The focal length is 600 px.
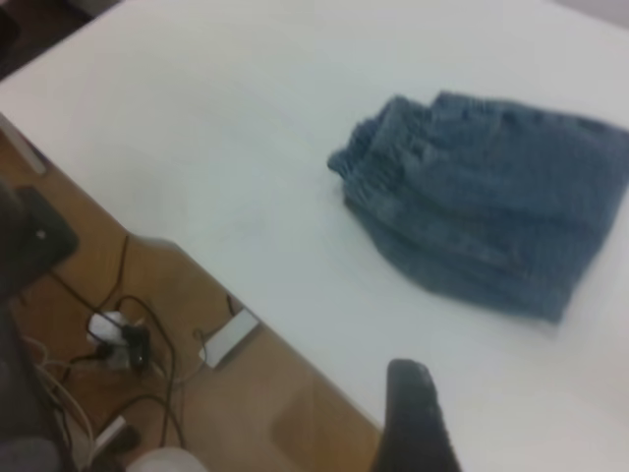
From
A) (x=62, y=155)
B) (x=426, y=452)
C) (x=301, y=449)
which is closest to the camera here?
(x=426, y=452)

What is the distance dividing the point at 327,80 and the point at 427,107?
0.503ft

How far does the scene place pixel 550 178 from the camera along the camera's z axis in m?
0.569

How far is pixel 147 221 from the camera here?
0.680m

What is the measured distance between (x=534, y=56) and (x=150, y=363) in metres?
1.183

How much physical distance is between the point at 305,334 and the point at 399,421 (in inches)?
18.63

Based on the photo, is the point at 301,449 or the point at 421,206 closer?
the point at 421,206

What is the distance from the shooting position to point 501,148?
0.594m

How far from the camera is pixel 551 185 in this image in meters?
0.566

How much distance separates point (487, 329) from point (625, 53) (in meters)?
0.381

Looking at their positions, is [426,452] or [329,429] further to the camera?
[329,429]

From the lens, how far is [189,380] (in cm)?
148.6

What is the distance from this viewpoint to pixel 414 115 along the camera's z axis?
2.116 feet

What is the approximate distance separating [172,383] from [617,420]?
118.9cm

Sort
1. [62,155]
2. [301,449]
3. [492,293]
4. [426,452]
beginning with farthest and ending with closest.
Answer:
1. [301,449]
2. [62,155]
3. [492,293]
4. [426,452]

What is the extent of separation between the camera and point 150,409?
1.467 meters

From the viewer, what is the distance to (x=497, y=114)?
0.613m

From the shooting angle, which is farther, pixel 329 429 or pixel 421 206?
pixel 329 429

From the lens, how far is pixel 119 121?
2.551ft

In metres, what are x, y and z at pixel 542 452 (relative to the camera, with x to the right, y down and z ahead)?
(0.182, 0.165, 0.472)

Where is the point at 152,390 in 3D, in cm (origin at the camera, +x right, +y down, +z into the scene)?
(-38.8, 37.0, 149.0)

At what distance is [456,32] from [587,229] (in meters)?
0.326

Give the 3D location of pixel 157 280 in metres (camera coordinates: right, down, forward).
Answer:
(-0.419, 0.108, 1.652)
